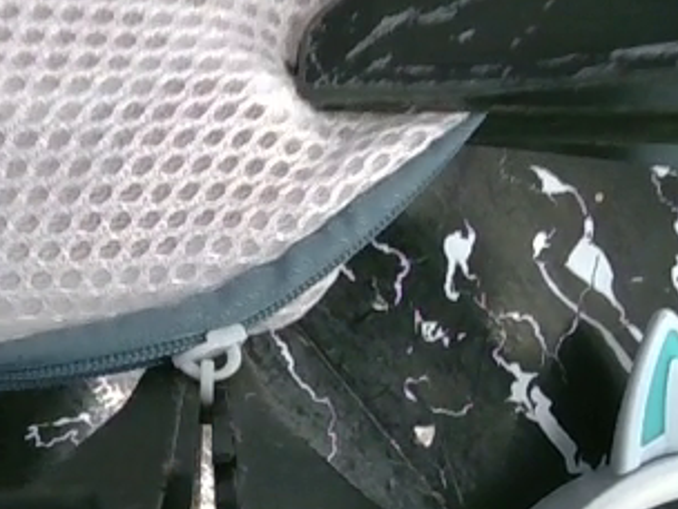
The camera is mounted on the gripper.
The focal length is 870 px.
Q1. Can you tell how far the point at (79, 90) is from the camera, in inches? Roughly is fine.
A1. 5

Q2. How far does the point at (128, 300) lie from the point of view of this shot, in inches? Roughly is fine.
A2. 5

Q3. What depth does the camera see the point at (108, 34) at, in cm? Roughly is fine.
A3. 14

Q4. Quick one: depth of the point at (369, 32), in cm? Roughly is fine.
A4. 13

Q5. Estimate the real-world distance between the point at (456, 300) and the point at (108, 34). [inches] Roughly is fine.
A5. 6

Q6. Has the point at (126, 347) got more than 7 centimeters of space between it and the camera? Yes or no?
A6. Yes

